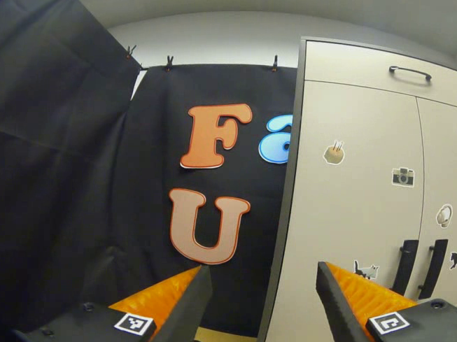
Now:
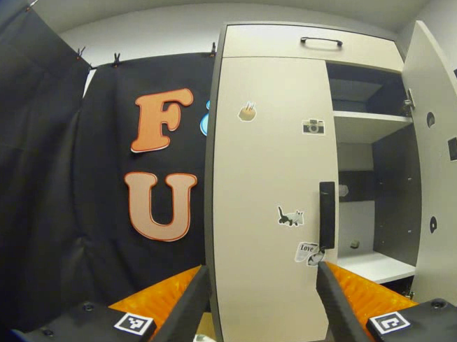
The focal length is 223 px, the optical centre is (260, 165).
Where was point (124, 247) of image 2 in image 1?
[157, 261]
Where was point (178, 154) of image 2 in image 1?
[231, 176]
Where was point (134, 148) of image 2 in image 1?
[183, 163]
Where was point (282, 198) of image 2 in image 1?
[360, 249]
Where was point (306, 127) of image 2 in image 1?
[395, 177]
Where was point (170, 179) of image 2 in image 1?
[220, 202]
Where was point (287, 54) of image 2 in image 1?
[376, 84]
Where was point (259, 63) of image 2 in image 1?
[347, 93]
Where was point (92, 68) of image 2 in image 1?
[142, 69]
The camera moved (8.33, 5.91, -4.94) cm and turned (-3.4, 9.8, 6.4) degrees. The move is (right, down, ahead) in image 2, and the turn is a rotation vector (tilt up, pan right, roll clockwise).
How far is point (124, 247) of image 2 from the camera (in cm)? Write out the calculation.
Same point in image 1: (157, 261)
Lens distortion: too large to triangulate
Depth ≈ 74.4 cm
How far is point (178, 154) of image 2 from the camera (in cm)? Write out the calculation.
Same point in image 1: (231, 176)
Lens distortion: too large to triangulate
Depth ≈ 80.9 cm
